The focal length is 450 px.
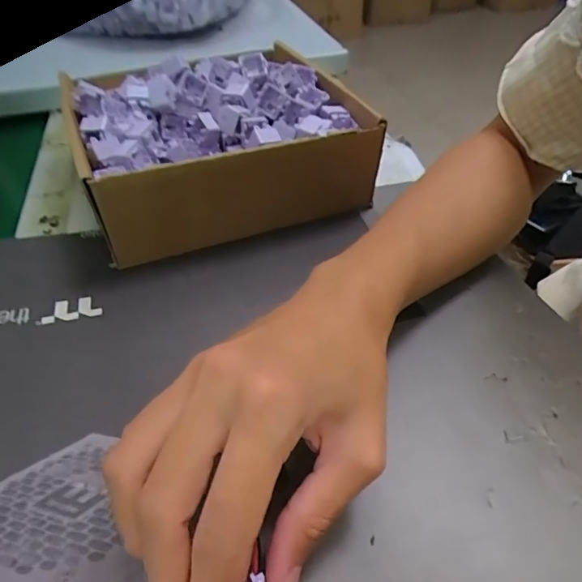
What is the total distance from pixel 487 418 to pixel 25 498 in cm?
21.9

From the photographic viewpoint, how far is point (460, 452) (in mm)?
217

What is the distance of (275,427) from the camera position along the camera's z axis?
14.2cm

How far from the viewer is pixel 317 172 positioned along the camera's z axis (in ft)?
1.026

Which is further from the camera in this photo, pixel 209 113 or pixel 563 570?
pixel 209 113

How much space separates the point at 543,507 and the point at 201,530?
15.6 centimetres

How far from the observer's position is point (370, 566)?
0.601ft

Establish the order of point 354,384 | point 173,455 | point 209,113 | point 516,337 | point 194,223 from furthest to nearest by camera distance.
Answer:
point 209,113
point 194,223
point 516,337
point 354,384
point 173,455

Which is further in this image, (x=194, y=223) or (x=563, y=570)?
(x=194, y=223)

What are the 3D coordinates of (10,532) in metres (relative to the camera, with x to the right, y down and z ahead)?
(-0.116, 0.100, 0.187)

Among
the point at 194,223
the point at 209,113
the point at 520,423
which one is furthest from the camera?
the point at 209,113

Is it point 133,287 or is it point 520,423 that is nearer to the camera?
point 520,423

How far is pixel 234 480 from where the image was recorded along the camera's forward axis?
0.455 feet

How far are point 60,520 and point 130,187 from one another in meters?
0.174

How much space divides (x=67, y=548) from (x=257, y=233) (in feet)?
0.718

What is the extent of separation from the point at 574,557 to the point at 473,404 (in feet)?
0.242

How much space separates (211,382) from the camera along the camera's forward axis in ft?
0.508

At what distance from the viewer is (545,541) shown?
0.192 m

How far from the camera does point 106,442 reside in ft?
0.707

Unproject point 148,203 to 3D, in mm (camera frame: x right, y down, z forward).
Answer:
(-88, -54, 279)

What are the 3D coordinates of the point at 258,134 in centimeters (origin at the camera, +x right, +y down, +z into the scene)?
(-2.3, -11.2, 32.4)

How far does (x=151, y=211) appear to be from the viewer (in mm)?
284

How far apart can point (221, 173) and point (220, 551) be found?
0.209m
